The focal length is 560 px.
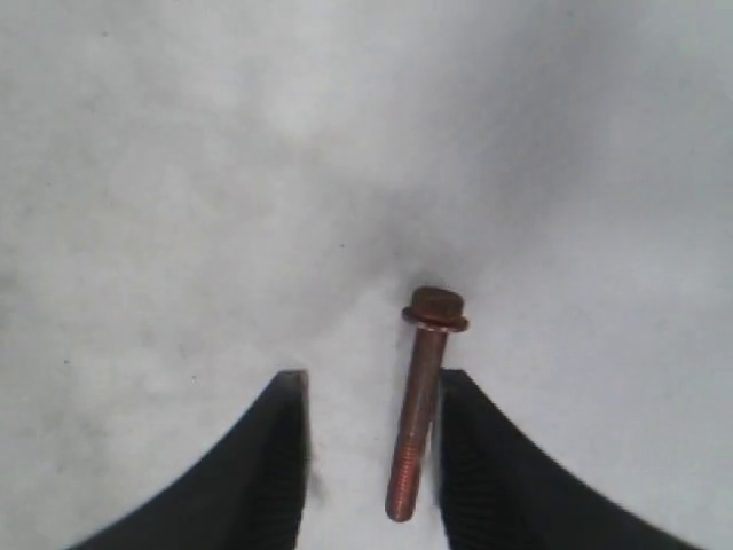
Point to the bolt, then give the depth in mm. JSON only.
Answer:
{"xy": [422, 418], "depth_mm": 174}

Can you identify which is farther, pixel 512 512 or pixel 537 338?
pixel 537 338

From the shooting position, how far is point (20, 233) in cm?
16.1

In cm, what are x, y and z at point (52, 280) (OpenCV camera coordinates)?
(-8.8, 0.7, 16.3)

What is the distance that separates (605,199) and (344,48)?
0.306 feet

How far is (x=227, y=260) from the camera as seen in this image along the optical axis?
0.168 meters

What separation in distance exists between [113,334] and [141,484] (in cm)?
4.7

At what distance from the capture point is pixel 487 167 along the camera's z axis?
6.80 inches

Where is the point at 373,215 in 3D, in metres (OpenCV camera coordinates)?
(0.005, -0.012, 0.171)

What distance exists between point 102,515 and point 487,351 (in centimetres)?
12.9

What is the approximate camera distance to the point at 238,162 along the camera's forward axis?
0.541 ft

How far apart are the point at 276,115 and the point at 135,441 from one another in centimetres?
10.7

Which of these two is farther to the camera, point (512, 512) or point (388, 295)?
point (388, 295)

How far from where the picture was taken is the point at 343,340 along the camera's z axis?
174mm

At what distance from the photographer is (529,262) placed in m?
0.178

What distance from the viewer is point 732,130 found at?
179 mm

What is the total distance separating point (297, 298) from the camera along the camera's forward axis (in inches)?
6.74

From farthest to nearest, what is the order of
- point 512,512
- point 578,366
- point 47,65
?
point 578,366 → point 47,65 → point 512,512
